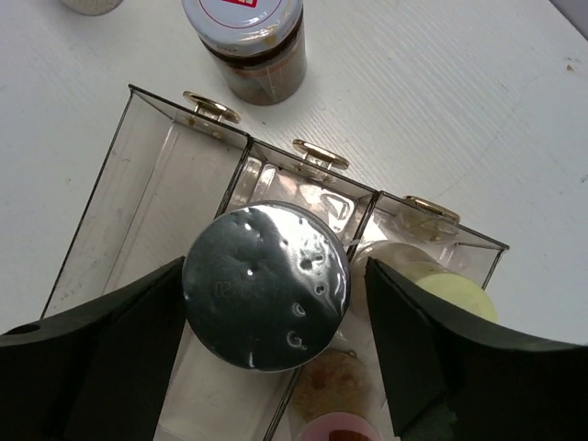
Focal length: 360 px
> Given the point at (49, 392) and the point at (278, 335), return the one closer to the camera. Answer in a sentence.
The point at (49, 392) is closer.
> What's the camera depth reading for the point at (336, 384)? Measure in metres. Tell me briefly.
Somewhere near 0.258 m.
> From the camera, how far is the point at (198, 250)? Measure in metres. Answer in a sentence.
It's about 0.119 m away.
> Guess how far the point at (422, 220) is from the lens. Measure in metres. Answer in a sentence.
The point at (422, 220) sits about 0.219 m away.
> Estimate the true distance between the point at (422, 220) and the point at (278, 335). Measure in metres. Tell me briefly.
Looks like 0.137 m.
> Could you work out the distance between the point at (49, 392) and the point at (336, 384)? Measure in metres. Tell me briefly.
Looks like 0.225 m.
